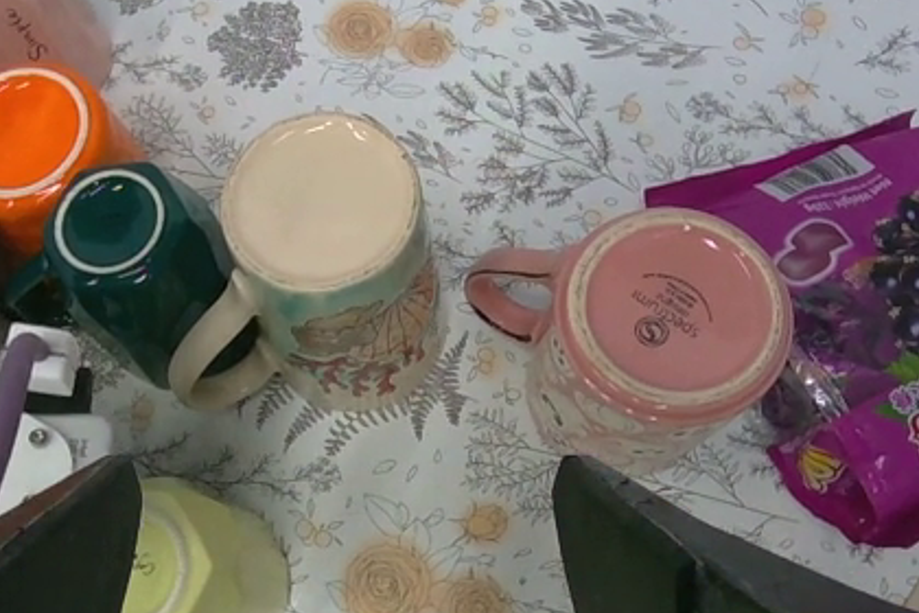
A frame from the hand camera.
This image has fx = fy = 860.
Could the gripper sweep through the whole left half of the photo and hit the salmon-pink mug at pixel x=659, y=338? No
Sliding the salmon-pink mug straight sideways out of the frame, which way is the longer trip, right or left? Left
